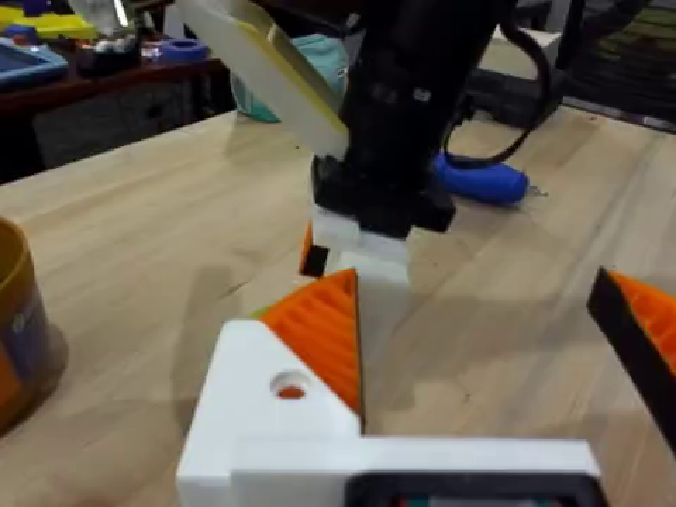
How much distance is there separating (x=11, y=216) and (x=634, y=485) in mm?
578

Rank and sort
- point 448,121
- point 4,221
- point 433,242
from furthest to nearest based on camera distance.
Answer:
point 433,242 → point 4,221 → point 448,121

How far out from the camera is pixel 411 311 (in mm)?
431

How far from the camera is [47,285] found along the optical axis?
437 mm

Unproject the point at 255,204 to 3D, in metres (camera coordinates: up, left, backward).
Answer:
(0.053, 0.090, -0.566)

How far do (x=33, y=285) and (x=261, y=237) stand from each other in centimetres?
22.5

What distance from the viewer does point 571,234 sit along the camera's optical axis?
0.545 meters

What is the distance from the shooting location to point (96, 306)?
1.373 ft

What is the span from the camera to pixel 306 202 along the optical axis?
575 mm

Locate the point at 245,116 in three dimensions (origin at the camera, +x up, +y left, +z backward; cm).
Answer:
(20.7, 13.8, -78.0)

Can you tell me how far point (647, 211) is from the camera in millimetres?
596

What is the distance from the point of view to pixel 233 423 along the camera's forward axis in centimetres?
9.4

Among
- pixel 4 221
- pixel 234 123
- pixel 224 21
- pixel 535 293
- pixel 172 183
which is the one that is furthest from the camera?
pixel 234 123

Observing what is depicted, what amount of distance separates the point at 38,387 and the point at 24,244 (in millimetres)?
95

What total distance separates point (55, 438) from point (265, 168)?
0.396 meters

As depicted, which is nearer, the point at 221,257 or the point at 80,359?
the point at 80,359

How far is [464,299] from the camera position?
44.8 centimetres

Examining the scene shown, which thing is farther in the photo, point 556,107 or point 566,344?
point 556,107

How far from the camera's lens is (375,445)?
0.083m

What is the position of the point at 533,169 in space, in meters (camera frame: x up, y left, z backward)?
(0.112, -0.260, -0.675)

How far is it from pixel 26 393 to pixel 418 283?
0.306 metres

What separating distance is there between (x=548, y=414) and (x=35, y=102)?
973 mm

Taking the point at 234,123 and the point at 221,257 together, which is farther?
the point at 234,123
